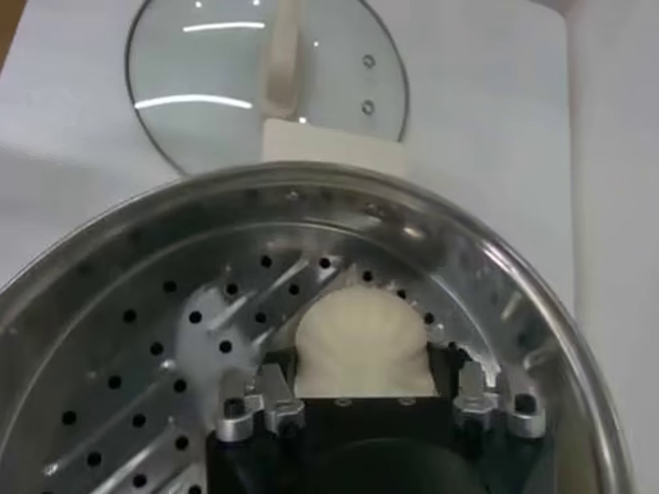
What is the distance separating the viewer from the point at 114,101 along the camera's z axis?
1.365 feet

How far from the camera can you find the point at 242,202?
0.235 m

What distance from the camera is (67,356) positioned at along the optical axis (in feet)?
0.724

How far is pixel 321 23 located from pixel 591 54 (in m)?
0.332

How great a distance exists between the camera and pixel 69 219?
382 mm

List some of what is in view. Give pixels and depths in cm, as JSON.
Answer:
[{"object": "baozi", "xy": [361, 347], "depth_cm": 22.0}]

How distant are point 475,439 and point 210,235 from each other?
6.72 inches

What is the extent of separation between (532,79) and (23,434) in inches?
22.87

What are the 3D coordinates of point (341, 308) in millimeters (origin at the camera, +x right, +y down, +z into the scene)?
(7, 32, 230)

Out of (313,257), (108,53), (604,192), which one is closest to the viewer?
(313,257)

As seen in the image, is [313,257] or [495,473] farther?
[313,257]

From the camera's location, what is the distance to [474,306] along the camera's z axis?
0.263 m

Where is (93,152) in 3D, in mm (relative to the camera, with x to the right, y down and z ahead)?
(-210, -84, 400)

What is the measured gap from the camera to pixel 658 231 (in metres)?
0.408

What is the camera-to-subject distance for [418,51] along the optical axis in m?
0.506

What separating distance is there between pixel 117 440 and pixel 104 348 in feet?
0.152

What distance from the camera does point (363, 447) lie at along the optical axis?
0.452ft

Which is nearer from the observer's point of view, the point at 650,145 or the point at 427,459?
the point at 427,459
